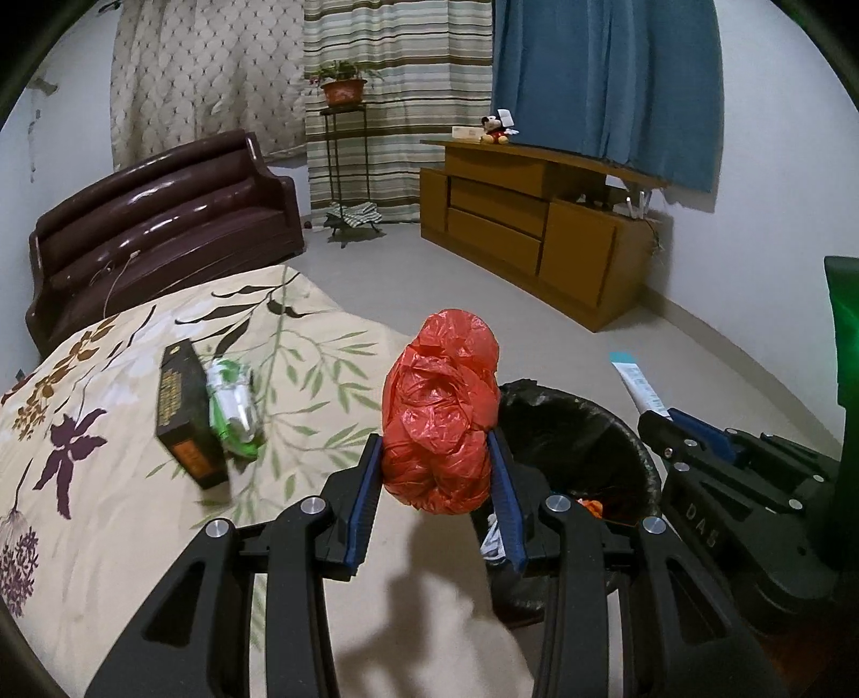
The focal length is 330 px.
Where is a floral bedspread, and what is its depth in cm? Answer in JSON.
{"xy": [419, 609], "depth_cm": 11.4}
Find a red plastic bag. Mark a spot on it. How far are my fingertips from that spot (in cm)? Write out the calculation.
Where the fingertips would meet: at (433, 446), depth ≈ 13.1 cm
Red plastic bag: at (439, 401), depth ≈ 11.2 cm
Ahead = object depth - fingertip depth = 11.2 - 13.1 = -1.9 cm
Right of the fingertips ≈ 0.2 cm
Down from the fingertips ≈ -2.1 cm
Straight-line distance = sqrt(ahead^2 + right^2 + down^2) = sqrt((-1.9)^2 + 0.2^2 + (-2.1)^2) = 2.8 cm
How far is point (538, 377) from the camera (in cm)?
108.3
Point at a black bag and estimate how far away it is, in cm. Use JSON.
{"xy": [585, 451], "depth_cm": 33.4}
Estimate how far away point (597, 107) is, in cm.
115.2
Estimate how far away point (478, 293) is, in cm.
151.6
